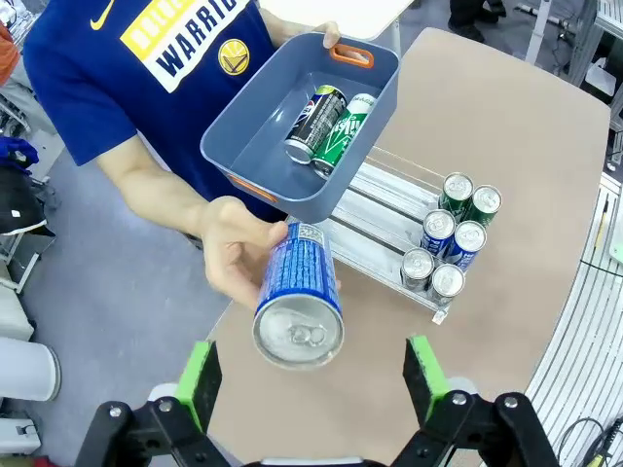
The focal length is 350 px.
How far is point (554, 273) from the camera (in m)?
0.585
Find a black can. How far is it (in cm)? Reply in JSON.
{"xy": [312, 126], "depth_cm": 46.3}
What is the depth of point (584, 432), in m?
0.549
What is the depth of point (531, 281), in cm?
59.3
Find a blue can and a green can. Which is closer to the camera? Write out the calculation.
Blue can: at (438, 226), depth ~ 53.1 cm
Green can: at (347, 130), depth ~ 45.5 cm
Depths: 45.5 < 53.1
Answer: green can
